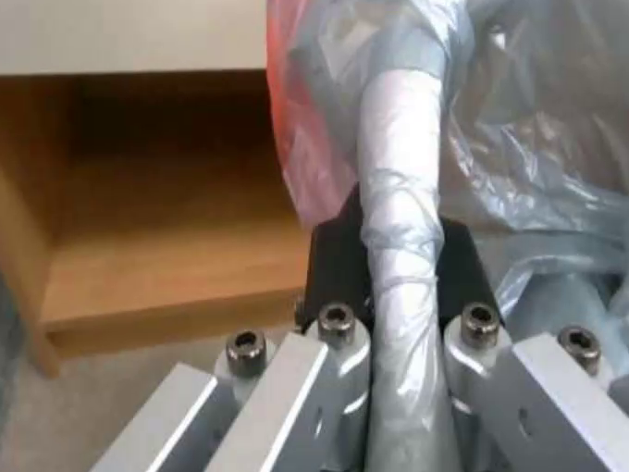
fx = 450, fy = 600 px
* **measured depth of the point at x=156, y=307:** 19 inches
* **range the point at x=405, y=320 to the point at x=156, y=307:** 17 inches
* **closer to camera (the point at x=238, y=51 vs the point at x=162, y=89):** The point at x=238, y=51
* **Distance (the point at x=6, y=296, the point at x=162, y=89):** 11 inches
